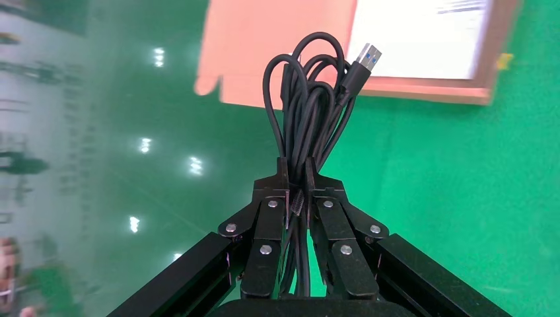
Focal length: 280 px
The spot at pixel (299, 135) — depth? 15.5cm.
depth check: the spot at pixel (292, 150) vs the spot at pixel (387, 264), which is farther The spot at pixel (292, 150).
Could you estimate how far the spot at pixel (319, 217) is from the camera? 11.1cm.
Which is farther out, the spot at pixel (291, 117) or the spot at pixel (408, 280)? The spot at pixel (291, 117).
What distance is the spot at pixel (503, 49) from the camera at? 26.1cm.
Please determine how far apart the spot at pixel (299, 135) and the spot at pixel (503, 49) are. 23.6cm.
